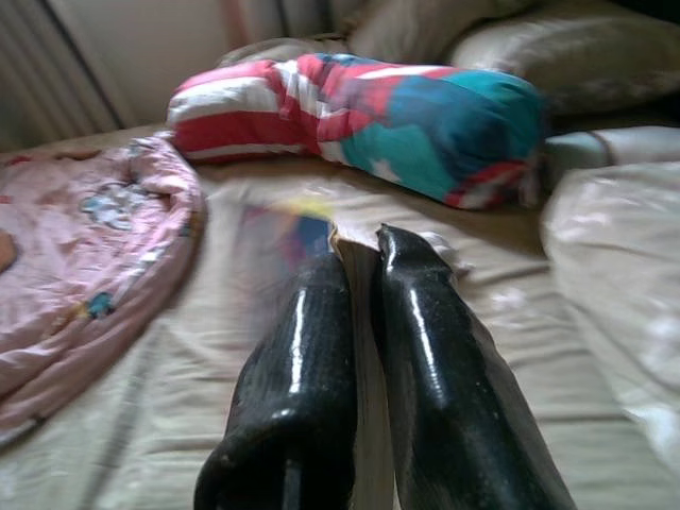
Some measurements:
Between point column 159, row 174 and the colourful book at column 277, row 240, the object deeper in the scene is point column 159, row 174.
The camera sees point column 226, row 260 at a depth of 72.8 cm.
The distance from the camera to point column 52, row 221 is 90.7 cm.
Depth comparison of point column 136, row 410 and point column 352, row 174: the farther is point column 352, row 174.
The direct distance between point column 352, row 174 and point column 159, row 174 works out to 41.8 cm.
